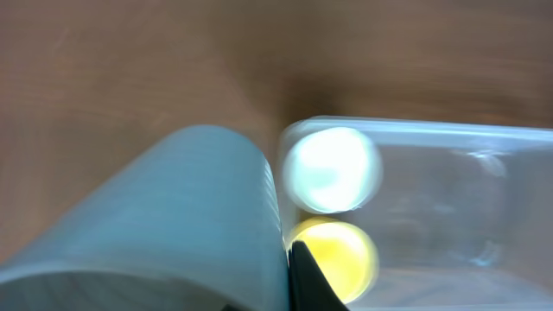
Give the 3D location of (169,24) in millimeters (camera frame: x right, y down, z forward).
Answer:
(-131, -158, 334)

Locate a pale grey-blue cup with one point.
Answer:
(173, 225)

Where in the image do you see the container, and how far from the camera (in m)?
(449, 190), 0.363 m

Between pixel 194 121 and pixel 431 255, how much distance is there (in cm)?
34.5

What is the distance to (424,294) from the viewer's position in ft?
1.183

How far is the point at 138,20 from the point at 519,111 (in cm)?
50.2

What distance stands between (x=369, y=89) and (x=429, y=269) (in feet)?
0.803

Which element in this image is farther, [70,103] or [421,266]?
[421,266]

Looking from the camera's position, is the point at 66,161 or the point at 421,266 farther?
the point at 421,266

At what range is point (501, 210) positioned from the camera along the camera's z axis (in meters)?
0.370

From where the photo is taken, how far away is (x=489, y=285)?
0.369 m

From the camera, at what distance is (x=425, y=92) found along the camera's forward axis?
1.182 feet

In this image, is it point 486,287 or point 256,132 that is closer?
point 256,132

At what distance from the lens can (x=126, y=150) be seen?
331 mm

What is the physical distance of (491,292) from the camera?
0.369 m

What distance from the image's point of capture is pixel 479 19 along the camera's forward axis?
36.6 cm

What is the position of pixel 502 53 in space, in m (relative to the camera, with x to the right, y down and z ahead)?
(0.298, -0.136, 0.369)

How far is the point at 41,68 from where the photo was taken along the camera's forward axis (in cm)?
32.3

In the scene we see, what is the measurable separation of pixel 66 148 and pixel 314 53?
318mm
